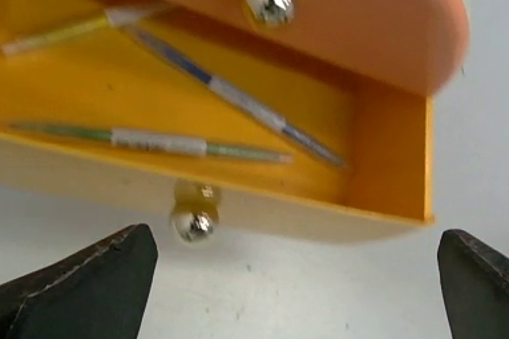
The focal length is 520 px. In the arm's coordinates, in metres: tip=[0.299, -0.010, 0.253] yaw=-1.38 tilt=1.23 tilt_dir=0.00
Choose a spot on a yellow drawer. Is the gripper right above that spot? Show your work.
Yellow drawer: pixel (97, 81)
Going straight down, the gripper lands at: (136, 296)
Error right in the picture ≈ -0.050 m
Error up in the picture ≈ 0.100 m
Picture right, in the arm's axes = (cos(yaw), sin(yaw)) = (cos(-1.38), sin(-1.38)) = (0.190, -0.982)
Picture up, in the arm's axes = (-sin(yaw), cos(yaw)) = (0.982, 0.190)
Move = error right * picture right + error up * picture up = -0.050 * (0.190, -0.982) + 0.100 * (0.982, 0.190) = (0.089, 0.068) m
New position = tip + move = (0.299, -0.010) + (0.089, 0.068) = (0.388, 0.058) m
Distance to move = sqrt(0.089^2 + 0.068^2) = 0.112 m
Lined up (within 0.02 m)? 0.112 >= 0.02, so no
